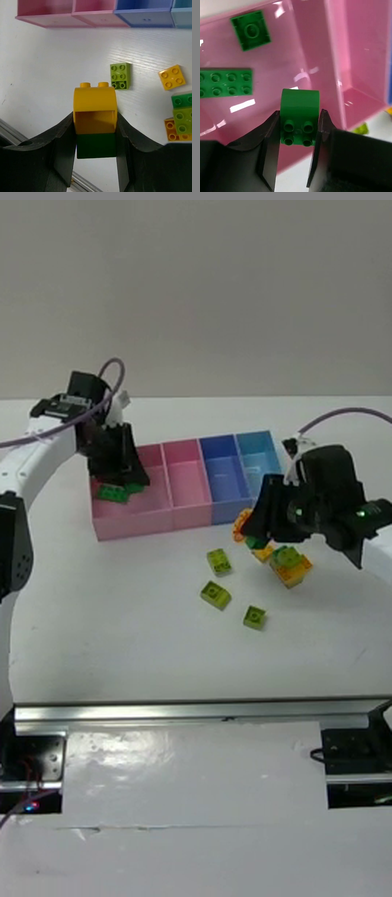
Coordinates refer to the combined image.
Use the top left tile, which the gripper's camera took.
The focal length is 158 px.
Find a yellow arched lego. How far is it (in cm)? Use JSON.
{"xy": [95, 110], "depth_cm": 11.4}
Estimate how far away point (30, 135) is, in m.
0.45
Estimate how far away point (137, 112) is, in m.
0.29
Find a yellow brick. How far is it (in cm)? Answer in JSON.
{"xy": [172, 77], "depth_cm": 23.8}
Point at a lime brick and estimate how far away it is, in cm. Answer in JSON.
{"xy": [120, 76], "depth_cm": 27.9}
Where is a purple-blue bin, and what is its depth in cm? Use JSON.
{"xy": [143, 12], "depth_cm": 19.7}
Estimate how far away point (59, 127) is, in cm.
10.1
